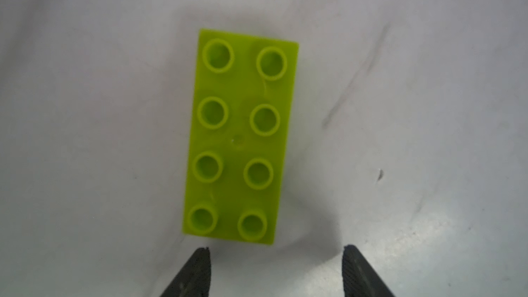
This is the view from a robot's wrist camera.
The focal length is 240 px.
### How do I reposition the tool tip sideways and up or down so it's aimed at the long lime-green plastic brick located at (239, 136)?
Left: 1.0 cm and up: 5.0 cm

